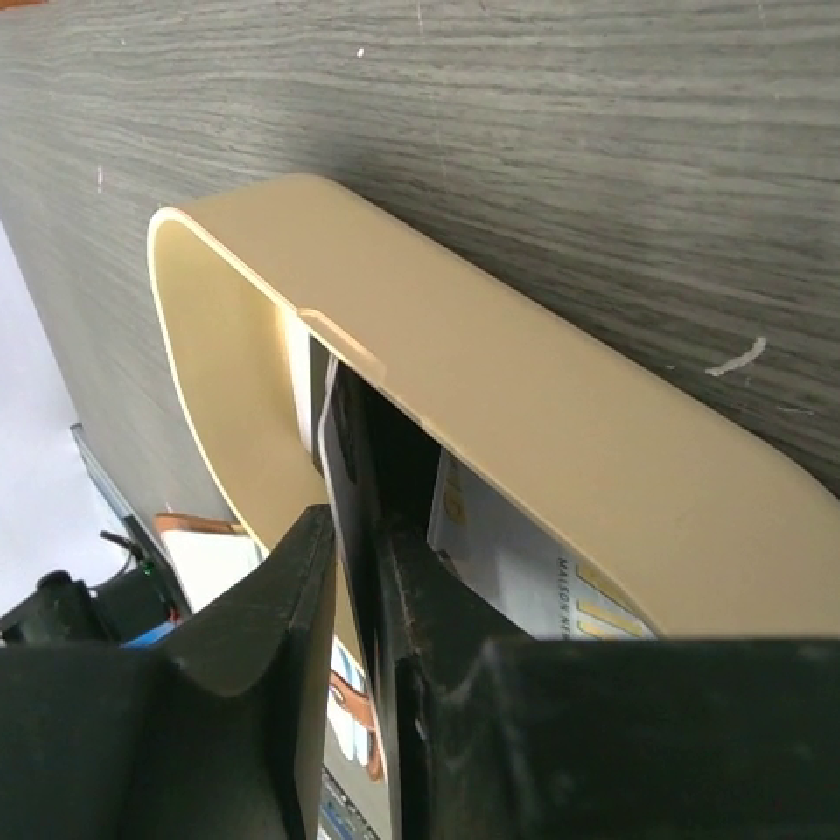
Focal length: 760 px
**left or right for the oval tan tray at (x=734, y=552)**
From what I can see, right.

